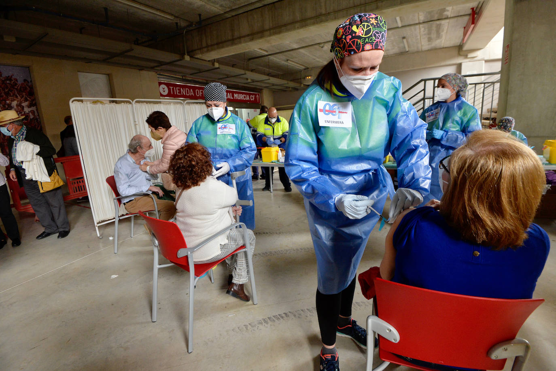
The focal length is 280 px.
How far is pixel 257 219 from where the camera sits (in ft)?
12.5

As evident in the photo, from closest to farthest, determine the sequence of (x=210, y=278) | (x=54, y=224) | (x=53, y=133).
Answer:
(x=210, y=278) → (x=54, y=224) → (x=53, y=133)

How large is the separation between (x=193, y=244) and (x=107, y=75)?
6.78m

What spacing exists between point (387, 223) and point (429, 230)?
9.19 feet

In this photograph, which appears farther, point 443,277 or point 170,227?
point 170,227

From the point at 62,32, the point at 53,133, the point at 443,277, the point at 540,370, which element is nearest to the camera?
the point at 443,277

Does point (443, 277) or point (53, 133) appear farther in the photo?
point (53, 133)

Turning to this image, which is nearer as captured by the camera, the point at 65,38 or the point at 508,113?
the point at 508,113

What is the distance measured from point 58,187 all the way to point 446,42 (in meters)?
10.9

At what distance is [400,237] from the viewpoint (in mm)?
847

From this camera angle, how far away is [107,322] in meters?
1.90

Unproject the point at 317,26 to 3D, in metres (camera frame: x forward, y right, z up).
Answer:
(4.70, 0.67, 2.69)

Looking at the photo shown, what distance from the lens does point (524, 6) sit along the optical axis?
3.36m

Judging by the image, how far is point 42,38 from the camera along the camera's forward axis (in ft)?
14.4

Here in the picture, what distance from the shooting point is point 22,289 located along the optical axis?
93.0 inches

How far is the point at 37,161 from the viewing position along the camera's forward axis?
3031mm

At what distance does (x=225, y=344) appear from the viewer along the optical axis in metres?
1.64

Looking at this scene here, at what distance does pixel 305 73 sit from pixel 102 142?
9757 mm

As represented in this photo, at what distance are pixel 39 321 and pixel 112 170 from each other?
213 centimetres

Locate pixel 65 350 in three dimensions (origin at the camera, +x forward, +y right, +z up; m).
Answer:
(1.68, -1.29, -1.00)

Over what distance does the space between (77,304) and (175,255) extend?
3.84 feet

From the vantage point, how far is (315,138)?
44.6 inches

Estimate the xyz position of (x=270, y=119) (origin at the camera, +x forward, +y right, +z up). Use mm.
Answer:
(5156, -146, 1224)
